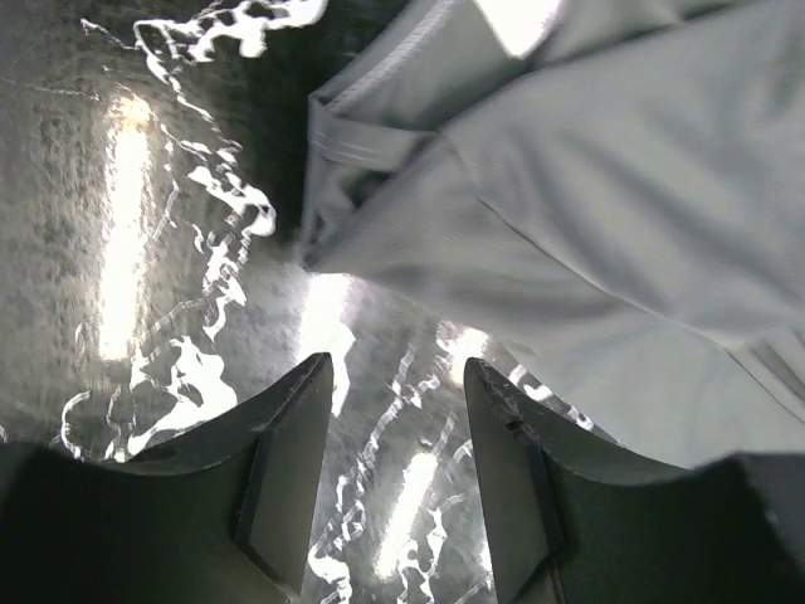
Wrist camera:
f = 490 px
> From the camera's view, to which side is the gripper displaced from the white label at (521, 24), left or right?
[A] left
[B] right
[A]
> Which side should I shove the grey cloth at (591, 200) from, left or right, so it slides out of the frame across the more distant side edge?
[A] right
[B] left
[A]
